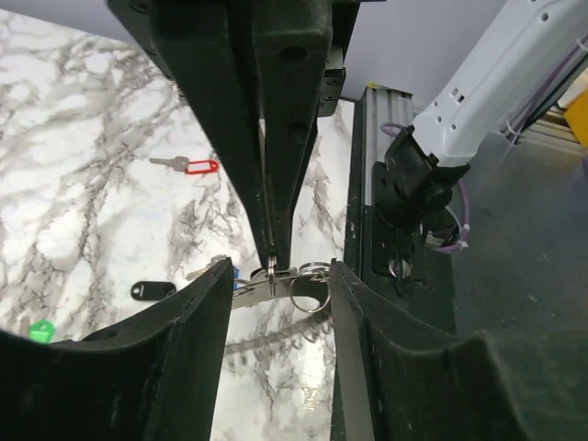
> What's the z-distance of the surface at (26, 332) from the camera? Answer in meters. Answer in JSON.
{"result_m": 0.348}
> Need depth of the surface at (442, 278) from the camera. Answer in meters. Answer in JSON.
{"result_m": 0.482}
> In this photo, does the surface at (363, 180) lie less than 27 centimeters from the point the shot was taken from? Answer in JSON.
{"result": false}
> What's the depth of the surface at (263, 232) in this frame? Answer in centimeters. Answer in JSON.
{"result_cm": 16.3}
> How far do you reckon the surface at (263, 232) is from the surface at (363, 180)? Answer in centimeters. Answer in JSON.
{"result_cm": 41.8}
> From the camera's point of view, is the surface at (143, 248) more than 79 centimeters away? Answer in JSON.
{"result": false}
